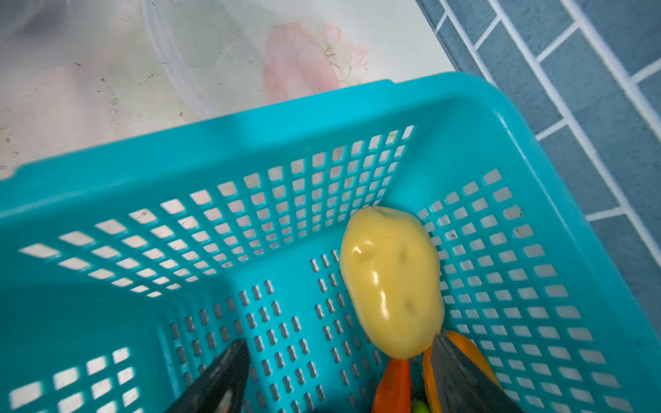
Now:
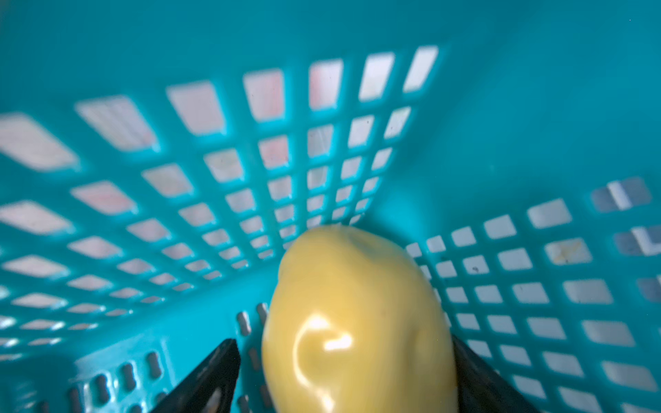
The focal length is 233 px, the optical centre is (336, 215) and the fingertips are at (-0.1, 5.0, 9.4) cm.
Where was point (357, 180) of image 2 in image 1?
[380, 177]
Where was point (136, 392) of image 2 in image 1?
[261, 300]
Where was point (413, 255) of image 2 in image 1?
[422, 216]
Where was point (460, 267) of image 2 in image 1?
[451, 217]
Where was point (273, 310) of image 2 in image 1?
[347, 242]
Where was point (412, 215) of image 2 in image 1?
[417, 191]
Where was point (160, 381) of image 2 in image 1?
[273, 295]
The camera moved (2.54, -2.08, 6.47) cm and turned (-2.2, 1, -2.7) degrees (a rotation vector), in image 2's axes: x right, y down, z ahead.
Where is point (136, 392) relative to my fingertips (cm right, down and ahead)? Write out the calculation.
Match in image 1: (261, 300)
Lens distortion: small
Corrected for the turn = (261, 300) rotated by (2.2, -1, 2.7) degrees = (254, 287)
Shift in x = 254 - 136 = 118 px
Pixels from centre = 254 - 336 = -82 px
Depth = (focal length * move right - pixels from centre * move ahead) / shift = (233 * 2.54 - (-82) * 6.47) / 118 = (591.82 - (-530.54)) / 118 = 1122.36 / 118 = 9.5 cm
Right of the camera ~ -8.2 cm
Down from the camera ~ 6.7 cm
From the fingertips = (right, down, depth) - fingertips = (-8.2, 6.7, 9.5) - (-0.1, 5.0, 9.4) = (-8.1, 1.7, 0.1) cm
Between the fingers? no
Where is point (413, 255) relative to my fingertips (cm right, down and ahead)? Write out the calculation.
Match in image 1: (422, 216)
Lens distortion: small
Corrected for the turn = (422, 216) rotated by (2.2, -1, 2.7) degrees = (417, 211)
Shift in y = 211 - 255 = -44 px
Pixels from centre = 211 - 215 = -4 px
Depth = (focal length * move down - pixels from centre * move ahead) / shift = (233 * (-2.08) - (-4) * 6.47) / (-44) = (-484.64 - (-25.88)) / (-44) = -458.76 / (-44) = 10.4 cm
Right of the camera ~ 3.4 cm
Down from the camera ~ 1.6 cm
From the fingertips = (right, down, depth) - fingertips = (3.4, 1.6, 10.4) - (-0.1, 5.0, 9.4) = (3.5, -3.4, 1.0) cm
Between the fingers? no
